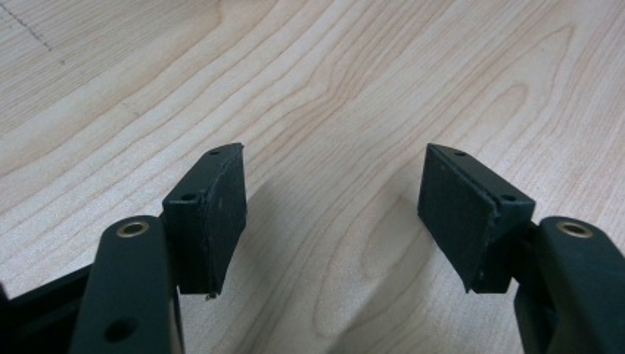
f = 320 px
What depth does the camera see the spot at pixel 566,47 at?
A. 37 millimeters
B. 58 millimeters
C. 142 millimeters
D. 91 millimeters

C

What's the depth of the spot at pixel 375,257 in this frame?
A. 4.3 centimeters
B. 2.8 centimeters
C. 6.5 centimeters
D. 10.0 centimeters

D

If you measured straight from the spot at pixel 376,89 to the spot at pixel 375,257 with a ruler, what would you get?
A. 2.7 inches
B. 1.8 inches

A

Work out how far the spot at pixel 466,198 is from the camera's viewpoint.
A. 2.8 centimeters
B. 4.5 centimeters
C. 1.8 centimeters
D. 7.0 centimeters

D

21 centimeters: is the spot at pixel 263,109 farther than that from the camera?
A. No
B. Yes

A

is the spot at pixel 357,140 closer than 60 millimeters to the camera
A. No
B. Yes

A

